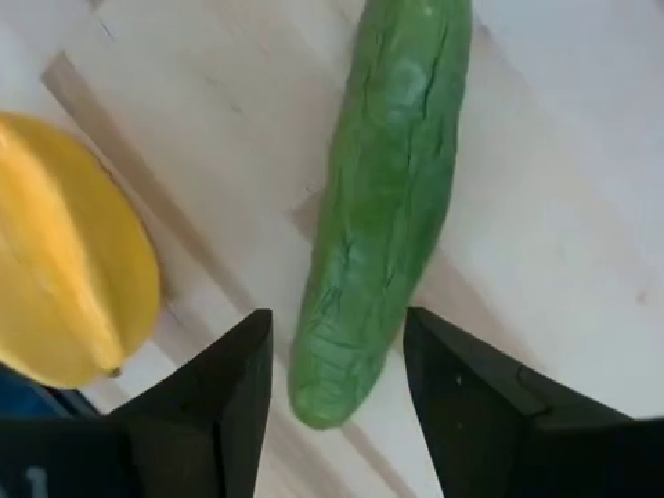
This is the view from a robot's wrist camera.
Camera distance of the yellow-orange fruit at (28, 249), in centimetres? 13.4 centimetres.
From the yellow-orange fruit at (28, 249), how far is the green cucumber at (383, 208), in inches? 4.4 inches.
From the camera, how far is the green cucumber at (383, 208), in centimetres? 13.1 centimetres.
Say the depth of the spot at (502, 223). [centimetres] 16.4 centimetres.
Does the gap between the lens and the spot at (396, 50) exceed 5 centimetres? Yes.
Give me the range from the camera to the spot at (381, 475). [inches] 8.4 inches.
